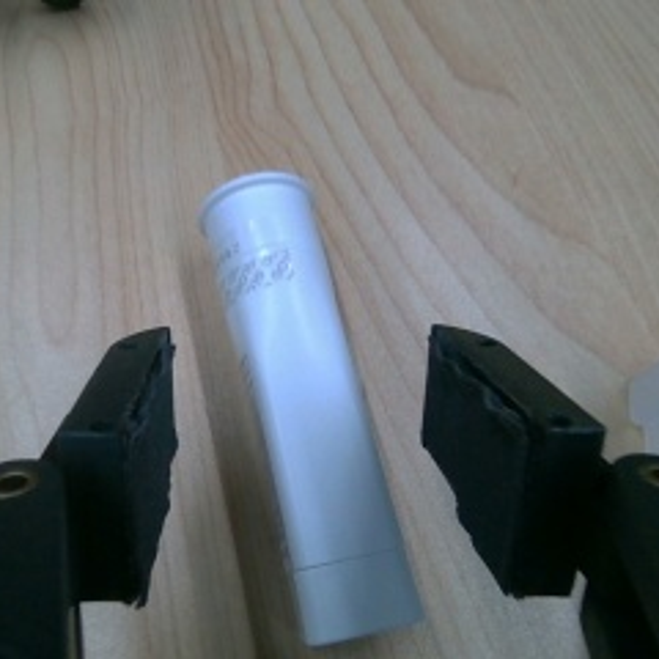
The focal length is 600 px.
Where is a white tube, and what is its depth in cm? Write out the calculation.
Location: (306, 424)
Edges: (262, 417), (361, 392)
Apparent size = sqrt((361 - 262)**2 + (417 - 392)**2) = 102 px
True size ~ 1.9 cm
Depth = focal length * true size / apparent size = 600 * 1.9 / 102 = 11.2 cm
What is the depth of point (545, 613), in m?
0.11
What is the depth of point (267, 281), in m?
0.12
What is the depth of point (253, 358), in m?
0.11
